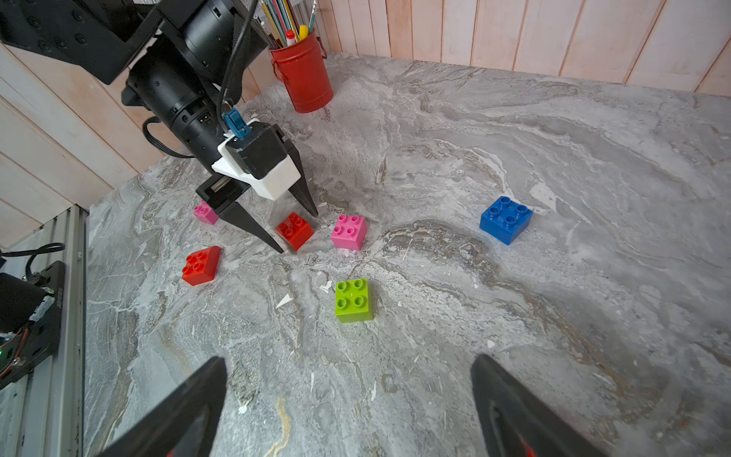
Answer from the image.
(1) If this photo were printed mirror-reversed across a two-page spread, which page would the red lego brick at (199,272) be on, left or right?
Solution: right
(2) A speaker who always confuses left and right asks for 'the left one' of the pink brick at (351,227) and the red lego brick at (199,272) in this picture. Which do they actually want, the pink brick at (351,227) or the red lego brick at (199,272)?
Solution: the pink brick
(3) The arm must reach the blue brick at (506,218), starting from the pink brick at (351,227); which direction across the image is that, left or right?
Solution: right
